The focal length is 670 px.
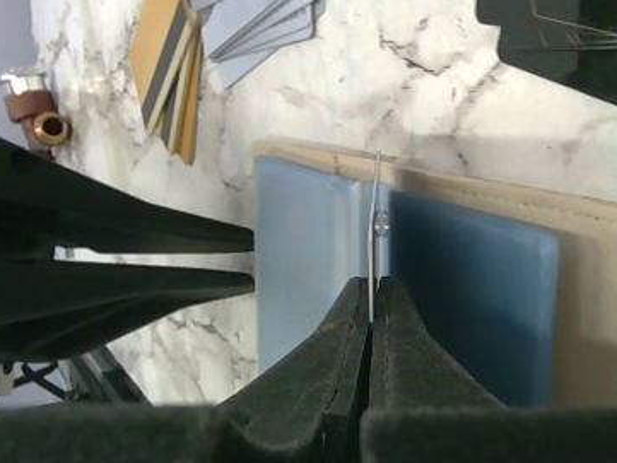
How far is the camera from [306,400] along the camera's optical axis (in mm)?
84

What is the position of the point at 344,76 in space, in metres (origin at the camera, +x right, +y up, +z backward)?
(0.010, 0.044, -0.189)

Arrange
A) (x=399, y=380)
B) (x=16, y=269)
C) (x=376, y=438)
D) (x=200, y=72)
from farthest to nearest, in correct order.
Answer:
1. (x=200, y=72)
2. (x=16, y=269)
3. (x=399, y=380)
4. (x=376, y=438)

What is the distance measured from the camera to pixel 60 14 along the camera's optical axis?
0.560 metres

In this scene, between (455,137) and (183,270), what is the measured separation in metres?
0.114

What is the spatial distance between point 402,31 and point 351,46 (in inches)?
0.97

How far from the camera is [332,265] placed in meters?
0.182

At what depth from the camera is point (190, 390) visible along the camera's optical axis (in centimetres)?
35.0

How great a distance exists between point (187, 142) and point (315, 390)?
240 mm

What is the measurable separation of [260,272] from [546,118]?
0.127m

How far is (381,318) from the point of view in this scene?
11.7 centimetres

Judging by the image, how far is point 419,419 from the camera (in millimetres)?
34

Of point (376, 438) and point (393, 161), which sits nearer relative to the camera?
point (376, 438)

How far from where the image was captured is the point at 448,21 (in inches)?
5.81

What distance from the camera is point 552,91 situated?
0.404 feet

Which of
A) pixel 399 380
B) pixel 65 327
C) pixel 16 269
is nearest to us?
pixel 399 380

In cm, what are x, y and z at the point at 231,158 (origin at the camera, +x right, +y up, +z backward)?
(-3.0, 2.9, -27.0)

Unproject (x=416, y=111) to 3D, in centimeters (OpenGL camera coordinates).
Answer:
(2.6, 2.9, -16.2)

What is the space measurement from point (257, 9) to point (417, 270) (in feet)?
0.375

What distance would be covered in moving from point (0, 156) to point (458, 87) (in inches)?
5.27

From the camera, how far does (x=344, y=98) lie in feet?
0.625

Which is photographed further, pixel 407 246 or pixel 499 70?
pixel 407 246

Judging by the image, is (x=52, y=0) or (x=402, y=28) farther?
(x=52, y=0)
